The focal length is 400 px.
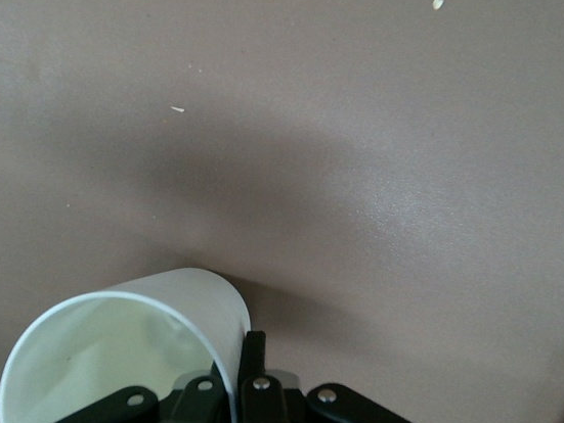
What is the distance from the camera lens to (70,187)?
7.45 inches

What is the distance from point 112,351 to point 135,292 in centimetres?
7.5

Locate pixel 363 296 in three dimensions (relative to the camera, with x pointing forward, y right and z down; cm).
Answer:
(18.7, 3.8, 4.0)

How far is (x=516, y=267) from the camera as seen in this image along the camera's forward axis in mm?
183

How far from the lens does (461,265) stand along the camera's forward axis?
18.4cm

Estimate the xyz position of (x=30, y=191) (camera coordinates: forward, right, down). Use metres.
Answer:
(0.190, -0.125, -0.010)

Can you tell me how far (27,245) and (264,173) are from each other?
124mm

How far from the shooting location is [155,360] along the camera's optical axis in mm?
194

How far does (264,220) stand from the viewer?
0.612 feet

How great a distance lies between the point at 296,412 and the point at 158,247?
0.108 m

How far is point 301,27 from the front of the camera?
0.589 ft

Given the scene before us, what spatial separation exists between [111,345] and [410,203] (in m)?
0.151

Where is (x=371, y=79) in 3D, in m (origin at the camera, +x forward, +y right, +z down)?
(0.180, 0.040, -0.060)

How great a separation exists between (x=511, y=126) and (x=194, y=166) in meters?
0.145

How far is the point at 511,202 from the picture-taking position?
0.594 ft

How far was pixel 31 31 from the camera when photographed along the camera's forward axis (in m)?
0.185

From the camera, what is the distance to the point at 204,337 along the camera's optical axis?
0.113 meters

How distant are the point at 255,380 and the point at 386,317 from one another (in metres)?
0.089
